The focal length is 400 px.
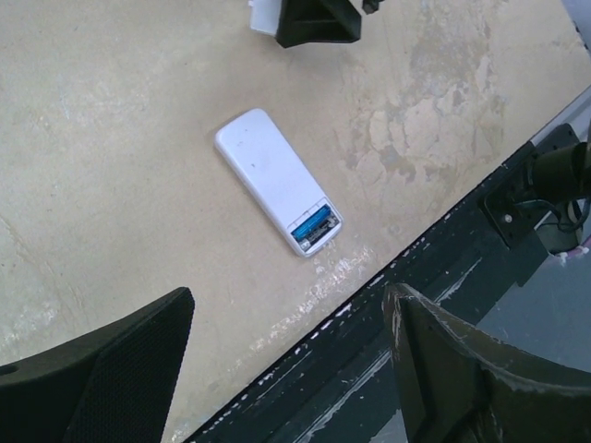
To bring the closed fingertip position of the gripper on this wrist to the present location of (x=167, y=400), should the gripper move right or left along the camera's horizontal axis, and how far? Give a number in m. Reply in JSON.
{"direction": "left", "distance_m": 0.037}

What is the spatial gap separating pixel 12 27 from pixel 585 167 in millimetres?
512

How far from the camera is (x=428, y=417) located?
9.9 cm

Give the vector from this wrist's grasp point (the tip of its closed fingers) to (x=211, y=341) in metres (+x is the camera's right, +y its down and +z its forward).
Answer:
(-0.068, 0.072, 0.178)

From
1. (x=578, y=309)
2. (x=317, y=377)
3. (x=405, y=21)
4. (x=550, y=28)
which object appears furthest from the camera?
(x=550, y=28)

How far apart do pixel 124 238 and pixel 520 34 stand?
0.541 m

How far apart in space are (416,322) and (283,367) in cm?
25.6

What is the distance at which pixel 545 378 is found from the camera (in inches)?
2.40

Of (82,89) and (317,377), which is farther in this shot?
(317,377)

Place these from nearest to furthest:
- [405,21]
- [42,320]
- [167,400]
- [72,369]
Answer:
[72,369] < [167,400] < [42,320] < [405,21]

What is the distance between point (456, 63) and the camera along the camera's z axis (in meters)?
0.462

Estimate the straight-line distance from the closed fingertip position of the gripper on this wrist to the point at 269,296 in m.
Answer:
0.205

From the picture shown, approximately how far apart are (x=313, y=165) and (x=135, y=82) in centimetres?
16.8

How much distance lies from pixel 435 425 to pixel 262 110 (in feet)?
1.047

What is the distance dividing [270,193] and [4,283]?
202mm

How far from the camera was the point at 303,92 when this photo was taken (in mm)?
386

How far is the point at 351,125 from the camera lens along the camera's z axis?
0.400 m

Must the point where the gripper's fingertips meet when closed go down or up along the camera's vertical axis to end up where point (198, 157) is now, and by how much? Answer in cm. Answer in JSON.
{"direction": "up", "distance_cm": 8.0}

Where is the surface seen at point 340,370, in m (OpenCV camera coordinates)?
(0.041, 0.136, 0.359)

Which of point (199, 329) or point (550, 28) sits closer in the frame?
point (199, 329)

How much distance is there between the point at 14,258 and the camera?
11.30 inches

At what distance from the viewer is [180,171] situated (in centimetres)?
33.5

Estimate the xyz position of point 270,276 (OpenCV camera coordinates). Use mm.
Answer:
(-22, 48, 350)

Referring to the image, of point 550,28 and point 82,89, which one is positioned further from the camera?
point 550,28

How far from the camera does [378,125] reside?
41.1 centimetres

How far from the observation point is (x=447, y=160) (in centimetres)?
43.8

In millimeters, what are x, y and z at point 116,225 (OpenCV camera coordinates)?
(-138, 3, 313)
